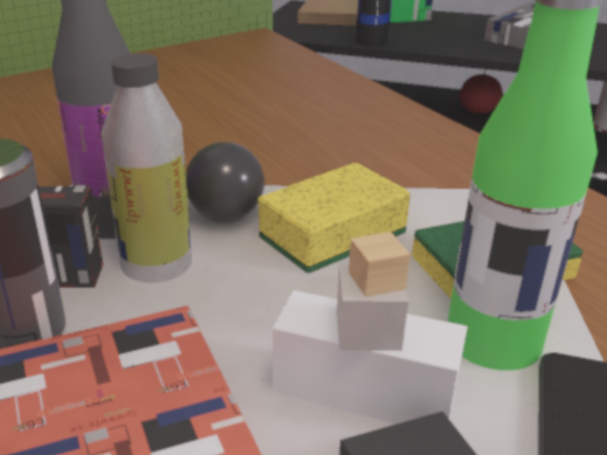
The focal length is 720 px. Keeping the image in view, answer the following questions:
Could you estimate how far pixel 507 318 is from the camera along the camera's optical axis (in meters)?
0.433

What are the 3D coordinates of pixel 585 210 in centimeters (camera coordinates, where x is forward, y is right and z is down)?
(62.6, 23.3, -1.4)

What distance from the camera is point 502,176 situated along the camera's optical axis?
1.292 ft

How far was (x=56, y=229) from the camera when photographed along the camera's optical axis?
1.597ft

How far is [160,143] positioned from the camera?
46.9 centimetres

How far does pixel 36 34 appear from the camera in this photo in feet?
2.942

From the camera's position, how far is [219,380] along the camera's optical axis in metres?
0.412

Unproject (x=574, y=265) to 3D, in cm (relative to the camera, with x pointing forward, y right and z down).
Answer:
(53.1, 19.0, 2.7)

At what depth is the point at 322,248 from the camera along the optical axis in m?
0.532

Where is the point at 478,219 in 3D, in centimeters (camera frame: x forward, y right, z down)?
(41.7, 9.8, -0.4)

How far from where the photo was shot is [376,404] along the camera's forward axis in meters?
0.410

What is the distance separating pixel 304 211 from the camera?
1.771 feet
